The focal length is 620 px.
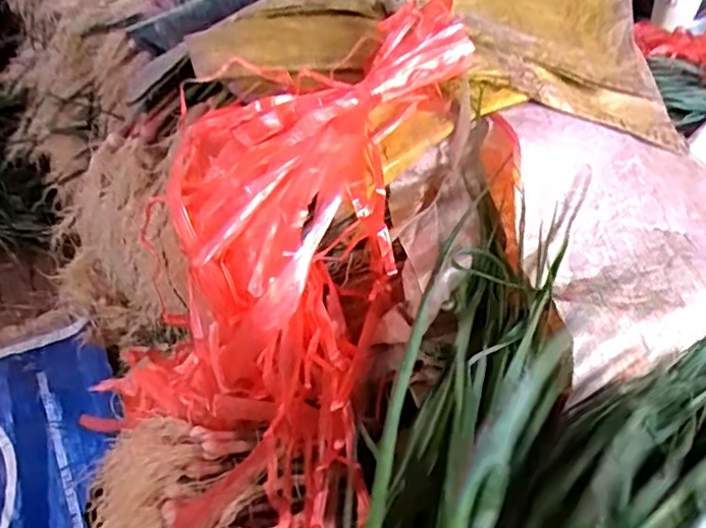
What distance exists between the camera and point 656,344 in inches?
19.59

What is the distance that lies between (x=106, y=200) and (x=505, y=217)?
367 millimetres

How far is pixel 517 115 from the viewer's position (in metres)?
0.585

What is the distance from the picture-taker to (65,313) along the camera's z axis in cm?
106.7

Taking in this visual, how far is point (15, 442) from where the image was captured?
83.2 centimetres

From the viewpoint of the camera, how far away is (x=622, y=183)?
2.066 ft

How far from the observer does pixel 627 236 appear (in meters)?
0.586

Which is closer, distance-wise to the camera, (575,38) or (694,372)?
(694,372)

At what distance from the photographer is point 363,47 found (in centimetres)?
51.8

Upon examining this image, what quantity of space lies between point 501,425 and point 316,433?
17.6 cm

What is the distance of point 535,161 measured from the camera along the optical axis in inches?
22.44

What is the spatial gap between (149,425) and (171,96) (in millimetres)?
302

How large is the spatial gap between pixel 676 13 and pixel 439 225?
5.259 ft

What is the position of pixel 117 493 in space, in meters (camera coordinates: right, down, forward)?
(-0.166, 0.163, 0.441)

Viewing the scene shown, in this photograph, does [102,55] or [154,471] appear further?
[102,55]

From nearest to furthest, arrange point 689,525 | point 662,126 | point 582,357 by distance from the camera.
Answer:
point 689,525
point 582,357
point 662,126

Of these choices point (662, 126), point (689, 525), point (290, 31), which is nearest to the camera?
point (689, 525)

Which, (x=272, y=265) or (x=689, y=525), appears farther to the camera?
(x=272, y=265)

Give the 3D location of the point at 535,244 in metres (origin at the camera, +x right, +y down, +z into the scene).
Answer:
(0.150, -0.016, 0.508)

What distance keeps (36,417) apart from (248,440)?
533mm

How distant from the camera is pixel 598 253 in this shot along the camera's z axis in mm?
552

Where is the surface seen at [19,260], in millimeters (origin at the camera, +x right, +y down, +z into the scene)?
(-598, -5, 1145)

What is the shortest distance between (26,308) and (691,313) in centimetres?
100.3
